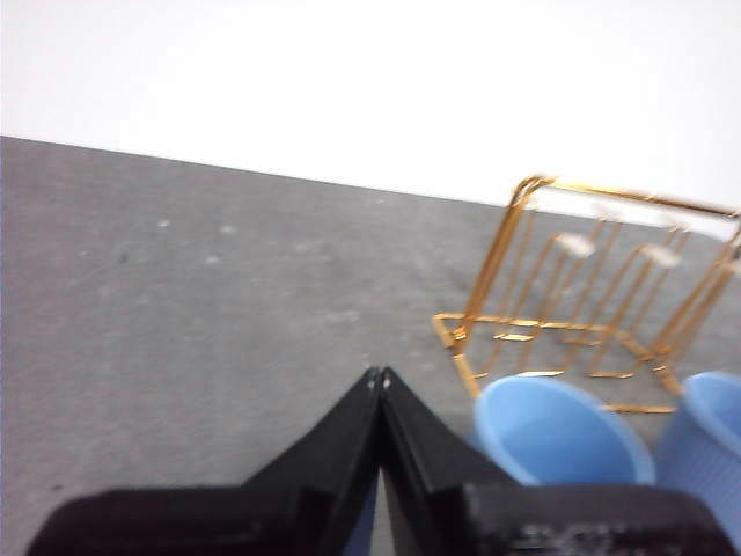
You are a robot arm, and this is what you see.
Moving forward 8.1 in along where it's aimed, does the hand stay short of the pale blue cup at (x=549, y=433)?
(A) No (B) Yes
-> (A) No
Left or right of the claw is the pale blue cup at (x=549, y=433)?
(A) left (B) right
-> (B) right
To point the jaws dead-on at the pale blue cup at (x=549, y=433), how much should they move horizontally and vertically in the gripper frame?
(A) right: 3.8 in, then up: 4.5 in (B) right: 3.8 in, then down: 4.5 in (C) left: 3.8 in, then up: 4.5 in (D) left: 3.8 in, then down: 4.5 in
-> (B) right: 3.8 in, then down: 4.5 in
